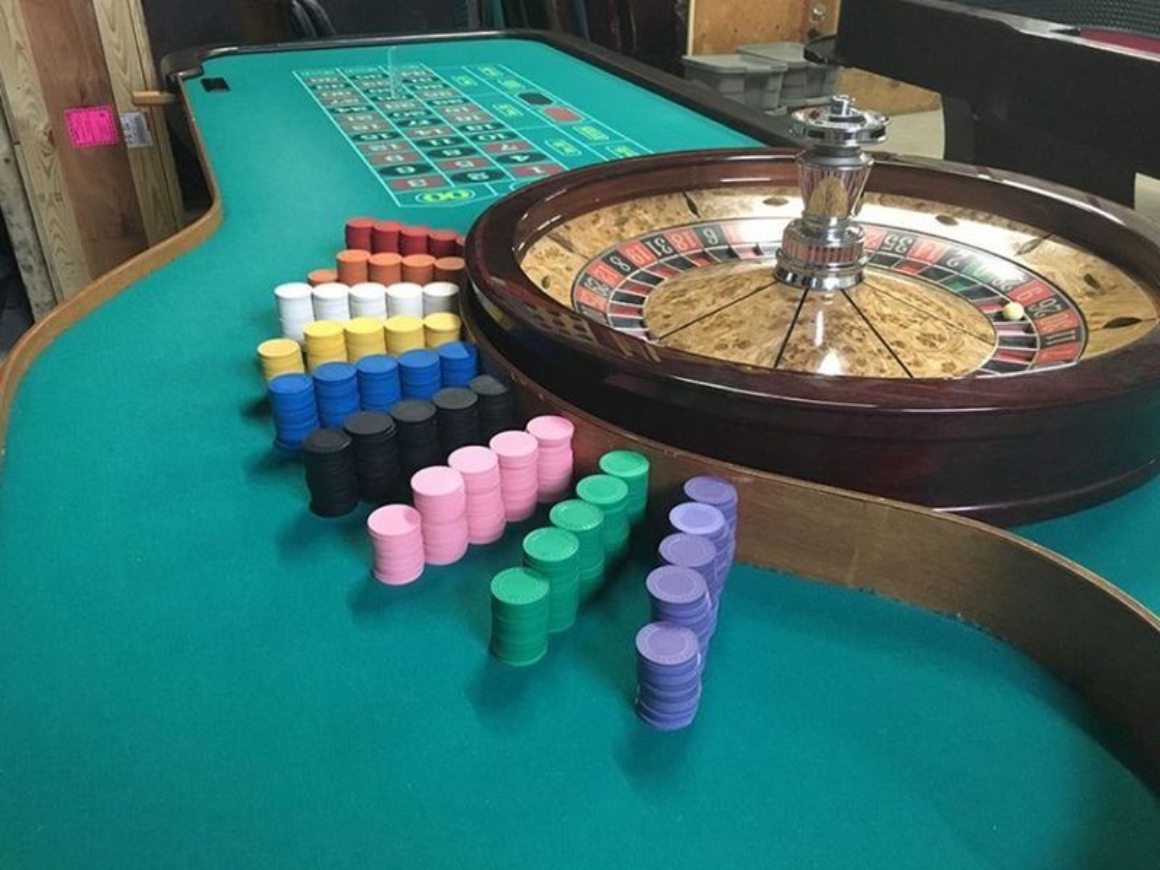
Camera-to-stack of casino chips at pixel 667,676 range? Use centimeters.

92.9 cm

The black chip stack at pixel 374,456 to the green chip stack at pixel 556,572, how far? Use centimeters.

18.9 cm

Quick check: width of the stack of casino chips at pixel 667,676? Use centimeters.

3.8 cm

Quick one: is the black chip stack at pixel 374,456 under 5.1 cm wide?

yes

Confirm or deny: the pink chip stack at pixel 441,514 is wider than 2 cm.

yes

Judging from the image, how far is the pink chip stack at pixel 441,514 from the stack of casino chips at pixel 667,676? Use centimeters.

21.5 cm

